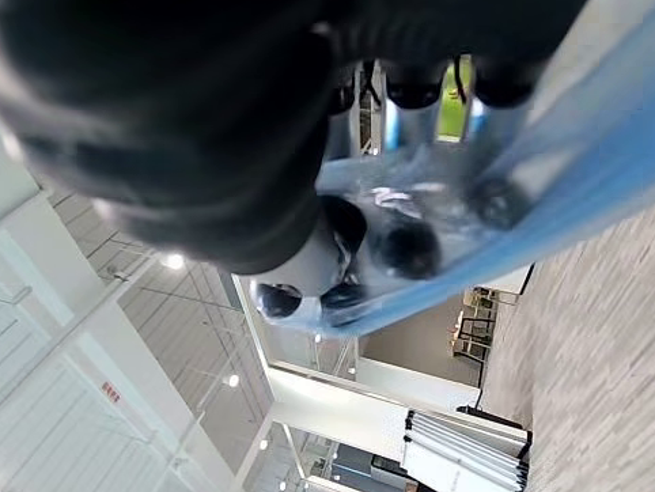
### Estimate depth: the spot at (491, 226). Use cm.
around 9.0 cm

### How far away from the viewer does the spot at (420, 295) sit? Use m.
around 0.107 m

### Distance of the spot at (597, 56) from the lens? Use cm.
around 5.9 cm

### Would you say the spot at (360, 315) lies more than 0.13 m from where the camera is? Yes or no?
no

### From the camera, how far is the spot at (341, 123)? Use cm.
around 13.4 cm

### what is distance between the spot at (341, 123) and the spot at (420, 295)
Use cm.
around 6.0 cm

